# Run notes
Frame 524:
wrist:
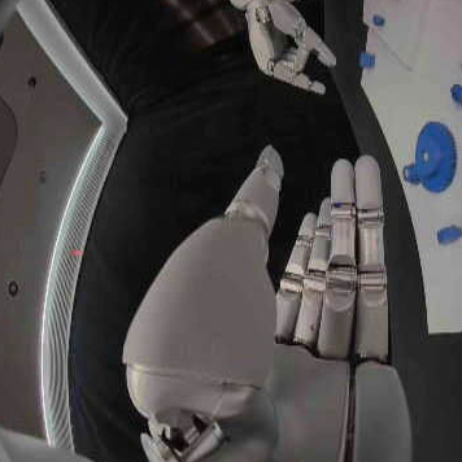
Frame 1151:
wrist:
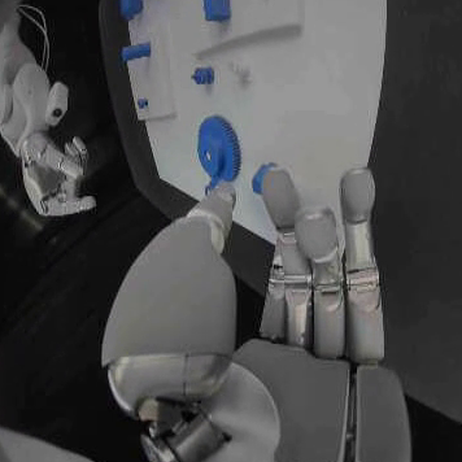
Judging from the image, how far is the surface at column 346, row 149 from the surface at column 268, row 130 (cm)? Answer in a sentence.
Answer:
The 3D distance between the surface at column 346, row 149 and the surface at column 268, row 130 comes to 6.5 cm.
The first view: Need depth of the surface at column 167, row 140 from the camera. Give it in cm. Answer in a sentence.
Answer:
The distance from the camera to the surface at column 167, row 140 is 106.7 cm.
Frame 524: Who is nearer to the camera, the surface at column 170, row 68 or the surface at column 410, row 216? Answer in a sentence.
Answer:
From the camera's viewpoint, the closer of the surface at column 170, row 68 and the surface at column 410, row 216 is the surface at column 410, row 216.
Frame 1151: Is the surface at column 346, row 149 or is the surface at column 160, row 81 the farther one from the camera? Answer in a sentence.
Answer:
Between the surface at column 346, row 149 and the surface at column 160, row 81, the more distant from the lens is the surface at column 160, row 81.
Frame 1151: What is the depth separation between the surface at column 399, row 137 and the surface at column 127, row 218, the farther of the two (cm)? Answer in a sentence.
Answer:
Behind the surface at column 399, row 137, at a greater camera distance, sits the surface at column 127, row 218, by 100.2 cm.
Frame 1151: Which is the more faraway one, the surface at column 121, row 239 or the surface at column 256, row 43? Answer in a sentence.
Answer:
Measured from the camera, the farther of the surface at column 121, row 239 and the surface at column 256, row 43 is the surface at column 121, row 239.
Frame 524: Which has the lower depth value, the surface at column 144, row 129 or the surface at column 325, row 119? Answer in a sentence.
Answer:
Out of the surface at column 144, row 129 and the surface at column 325, row 119, closest to the camera is the surface at column 325, row 119.
